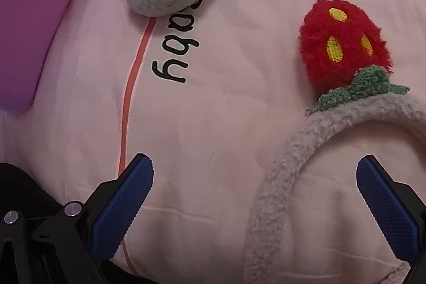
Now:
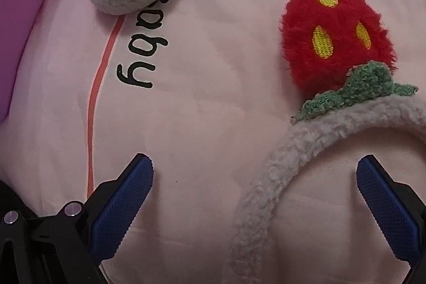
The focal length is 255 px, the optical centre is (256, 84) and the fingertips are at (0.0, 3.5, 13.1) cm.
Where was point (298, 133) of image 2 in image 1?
[315, 121]
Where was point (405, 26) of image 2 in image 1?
[401, 37]
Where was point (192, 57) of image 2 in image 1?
[221, 57]
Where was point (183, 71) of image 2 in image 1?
[213, 69]
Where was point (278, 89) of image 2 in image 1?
[295, 87]
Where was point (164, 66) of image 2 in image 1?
[196, 64]
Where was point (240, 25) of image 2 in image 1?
[262, 32]
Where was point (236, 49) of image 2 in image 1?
[259, 52]
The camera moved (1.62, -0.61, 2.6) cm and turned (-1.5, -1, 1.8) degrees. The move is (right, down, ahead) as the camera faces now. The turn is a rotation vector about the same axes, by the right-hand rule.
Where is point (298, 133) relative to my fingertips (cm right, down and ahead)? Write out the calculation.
Match in image 1: (315, 121)
Lens distortion: small
Corrected for the turn = (315, 121) rotated by (1.5, 1, -1.8) degrees = (321, 112)
Parallax in x = 321 - 298 = 23 px
Pixels from centre = 321 - 256 = 65 px
Depth = (focal length × move right - pixels from centre × move ahead) / parallax = (255 × 1.62 - 65 × 2.6) / 23 = (413.1 - 169) / 23 = 244.1 / 23 = 10.6 cm
Right of the camera = (x - centre x) × depth / focal length = (298 - 256) × 10.6 / 255 = 1.7 cm
Down from the camera = (y - centre y) × depth / focal length = (133 - 84) × 10.6 / 255 = 2.0 cm
From the fingertips = (right, down, depth) - fingertips = (1.7, 2.0, 10.6) - (0.0, 3.5, 13.1) = (1.7, -1.5, -2.5) cm
Is that point where the fingertips would close? no
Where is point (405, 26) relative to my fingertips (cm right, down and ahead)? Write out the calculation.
Match in image 1: (401, 37)
Lens distortion: too large to triangulate
Depth ≈ 14.9 cm
Right of the camera ≈ 10.1 cm
Down from the camera ≈ -4.0 cm
From the fingertips = (right, down, depth) - fingertips = (10.1, -4.0, 14.9) - (0.0, 3.5, 13.1) = (10.1, -7.5, 1.8) cm
Is that point where the fingertips would close? no
